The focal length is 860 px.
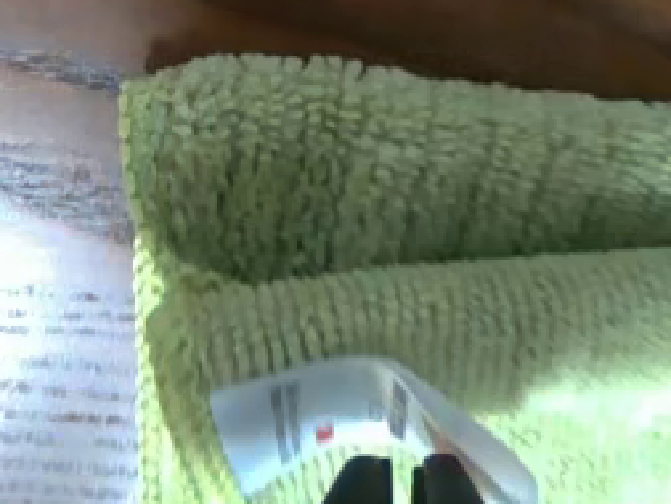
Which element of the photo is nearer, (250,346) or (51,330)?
(250,346)

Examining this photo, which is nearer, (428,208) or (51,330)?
(428,208)

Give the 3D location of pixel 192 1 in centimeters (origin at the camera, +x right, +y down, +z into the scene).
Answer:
(-1.8, -3.1, 10.7)

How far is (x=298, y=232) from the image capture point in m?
0.101

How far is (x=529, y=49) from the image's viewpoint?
0.371 ft

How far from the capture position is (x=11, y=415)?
0.413 ft

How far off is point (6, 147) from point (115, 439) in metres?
0.045

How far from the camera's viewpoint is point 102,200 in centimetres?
11.6

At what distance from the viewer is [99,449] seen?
0.424 feet

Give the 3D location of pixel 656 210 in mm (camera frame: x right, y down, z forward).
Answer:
(40, -5, 106)

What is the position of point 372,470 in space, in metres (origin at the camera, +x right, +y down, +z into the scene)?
(0.004, 0.022, 0.087)

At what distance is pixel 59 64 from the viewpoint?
0.108m

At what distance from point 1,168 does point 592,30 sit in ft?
0.262

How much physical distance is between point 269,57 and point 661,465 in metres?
0.073

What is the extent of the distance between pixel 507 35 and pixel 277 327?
50 mm

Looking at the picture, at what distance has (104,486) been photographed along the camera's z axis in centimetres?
13.2

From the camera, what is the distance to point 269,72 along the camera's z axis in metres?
0.105

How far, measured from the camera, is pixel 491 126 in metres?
0.100

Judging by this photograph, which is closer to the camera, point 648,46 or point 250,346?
point 250,346

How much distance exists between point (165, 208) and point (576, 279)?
49 mm

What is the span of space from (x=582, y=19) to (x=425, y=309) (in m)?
0.046
